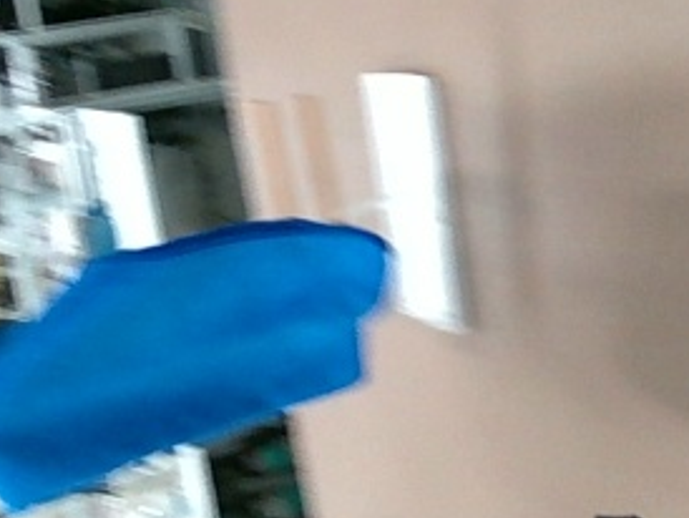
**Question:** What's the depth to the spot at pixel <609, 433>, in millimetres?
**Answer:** 728

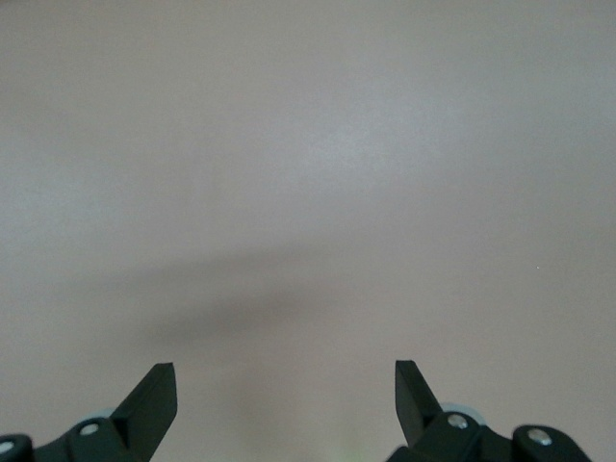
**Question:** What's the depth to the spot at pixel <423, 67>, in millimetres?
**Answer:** 617

